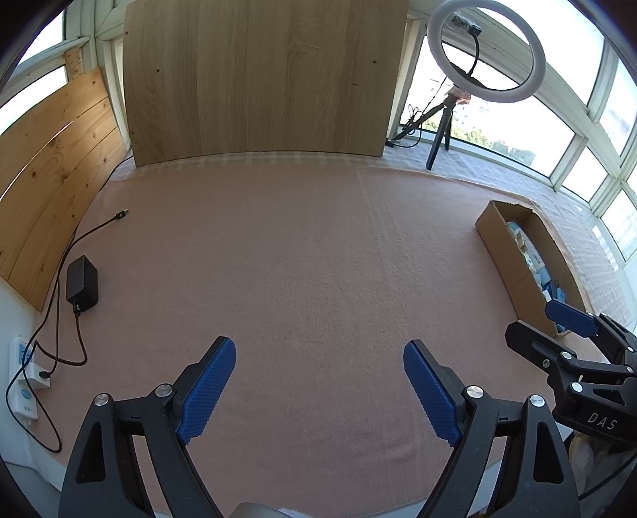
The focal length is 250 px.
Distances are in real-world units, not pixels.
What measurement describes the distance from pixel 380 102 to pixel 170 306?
49.5 cm

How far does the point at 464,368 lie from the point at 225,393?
0.883ft

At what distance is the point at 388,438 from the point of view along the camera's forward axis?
19.7 centimetres

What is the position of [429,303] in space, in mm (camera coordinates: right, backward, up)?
(139, -288, -39)

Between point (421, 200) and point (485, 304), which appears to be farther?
point (421, 200)

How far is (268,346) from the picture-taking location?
240 millimetres

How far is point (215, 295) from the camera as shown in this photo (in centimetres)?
26.4

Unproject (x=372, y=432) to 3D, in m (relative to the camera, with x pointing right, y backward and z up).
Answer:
(0.051, -0.200, -0.157)

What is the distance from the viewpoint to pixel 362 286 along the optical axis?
29.2 cm

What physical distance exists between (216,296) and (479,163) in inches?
30.38

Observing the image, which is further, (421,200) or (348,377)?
(421,200)

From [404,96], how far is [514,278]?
455 mm

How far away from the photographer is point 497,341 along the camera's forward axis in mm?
264

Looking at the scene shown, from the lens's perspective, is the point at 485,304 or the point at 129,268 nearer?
the point at 129,268

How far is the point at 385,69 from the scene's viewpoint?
33.5 centimetres

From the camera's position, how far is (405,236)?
0.347 m

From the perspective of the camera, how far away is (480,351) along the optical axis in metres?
0.256

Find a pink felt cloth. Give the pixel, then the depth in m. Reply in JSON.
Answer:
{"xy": [298, 259], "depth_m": 0.304}
